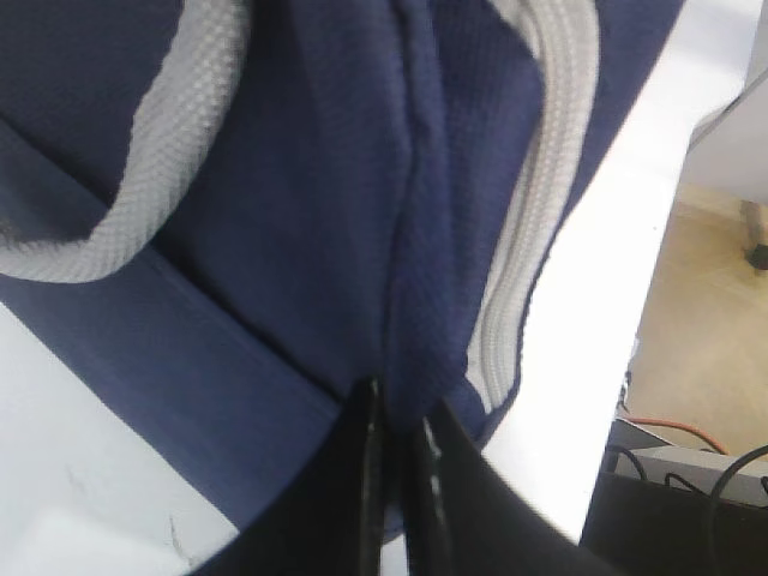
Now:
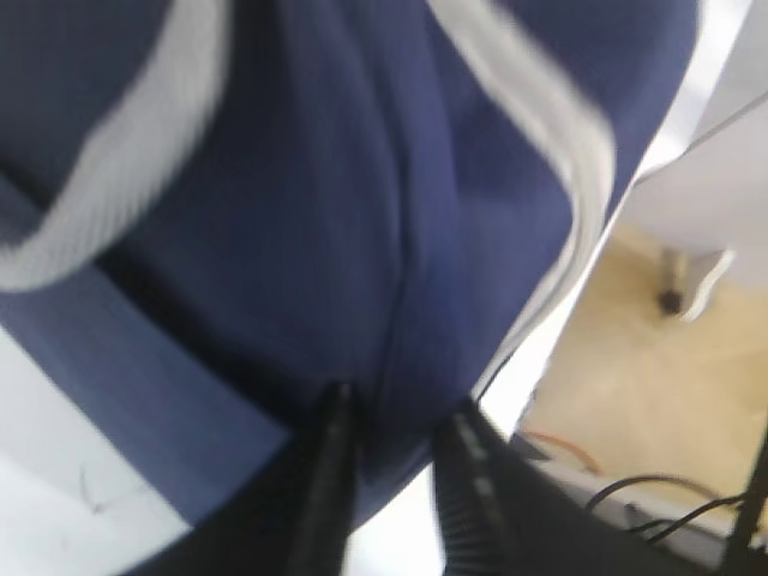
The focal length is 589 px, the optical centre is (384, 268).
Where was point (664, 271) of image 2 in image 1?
[746, 228]
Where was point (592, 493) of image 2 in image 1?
[718, 473]
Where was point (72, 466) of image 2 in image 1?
[160, 521]
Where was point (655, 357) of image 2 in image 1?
[758, 317]
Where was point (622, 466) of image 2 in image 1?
[745, 440]
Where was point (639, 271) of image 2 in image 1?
[720, 231]
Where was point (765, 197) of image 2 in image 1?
out of view
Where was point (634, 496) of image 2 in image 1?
[766, 467]
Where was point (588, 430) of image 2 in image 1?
[700, 408]
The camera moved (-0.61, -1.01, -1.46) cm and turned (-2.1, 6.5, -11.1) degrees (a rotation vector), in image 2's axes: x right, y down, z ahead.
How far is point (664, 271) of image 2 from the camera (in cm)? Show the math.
Match in image 1: (746, 228)
Lens distortion: small
Without the rotation = (746, 228) rotated by (2.1, -6.5, 11.1) degrees = (663, 270)
Disparity in x = 663 - 664 = -1 px, too small to triangulate
Depth ≈ 141.3 cm
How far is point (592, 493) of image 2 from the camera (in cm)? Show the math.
Match in image 1: (718, 473)
Lens distortion: small
Without the rotation = (718, 473) rotated by (2.1, -6.5, 11.1) degrees = (592, 490)
Disparity in y = 490 - 493 = -3 px, too small to triangulate
Depth ≈ 77.9 cm
